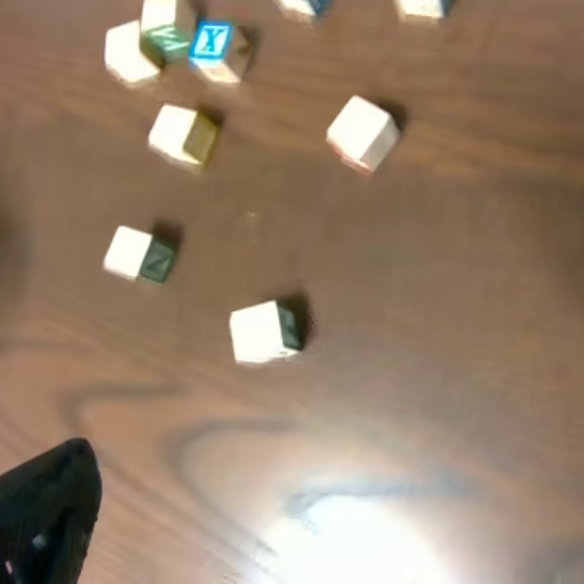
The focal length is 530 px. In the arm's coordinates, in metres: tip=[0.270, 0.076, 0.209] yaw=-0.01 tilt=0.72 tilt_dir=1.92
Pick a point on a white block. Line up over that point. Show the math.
White block: at (132, 242)
Going straight down, the gripper lands at: (465, 440)
Offset right in the picture ≈ -0.216 m
Offset up in the picture ≈ 0.127 m
Picture right, in the arm's axes = (cos(yaw), sin(yaw)) = (cos(-0.01), sin(-0.01)) = (1.000, -0.010)
Picture up, in the arm's axes = (-sin(yaw), cos(yaw)) = (0.010, 1.000)
Move = offset right * picture right + offset up * picture up = -0.216 * (1.000, -0.010) + 0.127 * (0.010, 1.000) = (-0.215, 0.129) m
Target = tip + move = (0.270, 0.076) + (-0.215, 0.129) = (0.055, 0.205) m
Distance to move = sqrt((-0.215)^2 + 0.129^2) = 0.251 m
Lined up before moving (within 0.02 m)? 0.251 >= 0.02, so no
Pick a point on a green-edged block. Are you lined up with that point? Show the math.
Green-edged block: at (161, 257)
Going straight down, the gripper lands at: (465, 440)
Offset right in the picture ≈ -0.204 m
Offset up in the picture ≈ 0.121 m
Picture right, in the arm's axes = (cos(yaw), sin(yaw)) = (cos(-0.01), sin(-0.01)) = (1.000, -0.010)
Picture up, in the arm's axes = (-sin(yaw), cos(yaw)) = (0.010, 1.000)
Move = offset right * picture right + offset up * picture up = -0.204 * (1.000, -0.010) + 0.121 * (0.010, 1.000) = (-0.203, 0.123) m
Target = tip + move = (0.270, 0.076) + (-0.203, 0.123) = (0.067, 0.199) m
Distance to move = sqrt((-0.203)^2 + 0.123^2) = 0.237 m
Lined up (within 0.02 m)? 0.237 >= 0.02, so no
